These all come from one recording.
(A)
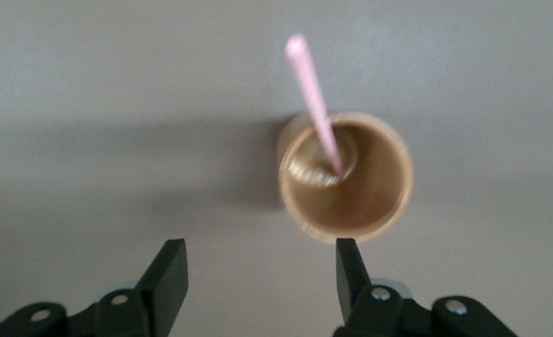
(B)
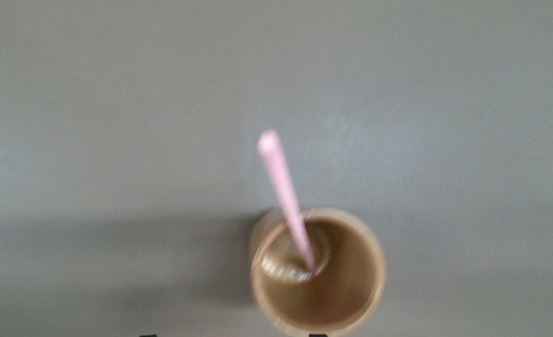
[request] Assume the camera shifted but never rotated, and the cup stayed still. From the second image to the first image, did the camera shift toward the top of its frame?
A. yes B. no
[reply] B.
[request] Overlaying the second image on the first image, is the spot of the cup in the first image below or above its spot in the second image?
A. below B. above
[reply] B.
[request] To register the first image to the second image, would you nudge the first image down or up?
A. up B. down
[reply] B.
